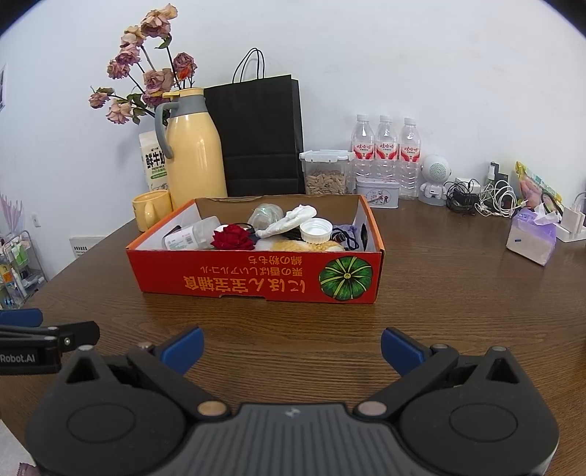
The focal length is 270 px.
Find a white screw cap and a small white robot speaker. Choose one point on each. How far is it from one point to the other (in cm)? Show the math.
White screw cap: pixel (315, 228), depth ≈ 33.2 cm
Small white robot speaker: pixel (433, 179), depth ≈ 62.7 cm
Offset in the image plane ≈ 38.6 cm
Depth offset = 62.7 - 33.2 = 29.5 cm
Total distance = sqrt(offset in the image plane^2 + depth offset^2) = sqrt(38.6^2 + 29.5^2) = 48.6 cm
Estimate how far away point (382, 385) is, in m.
0.212
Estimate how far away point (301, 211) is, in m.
0.338
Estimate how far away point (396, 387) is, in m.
0.064
